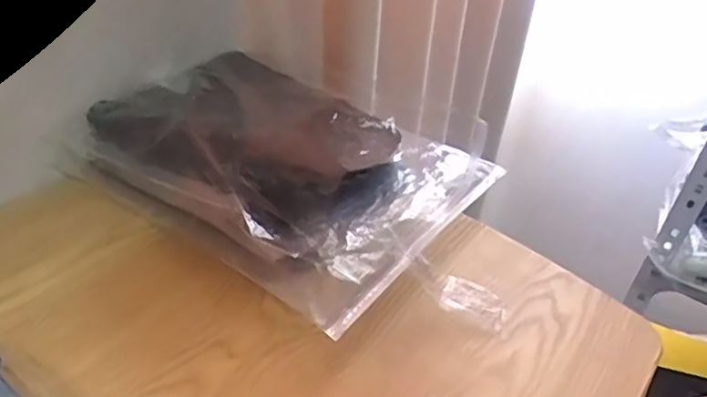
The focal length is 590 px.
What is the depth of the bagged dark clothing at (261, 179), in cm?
61.2
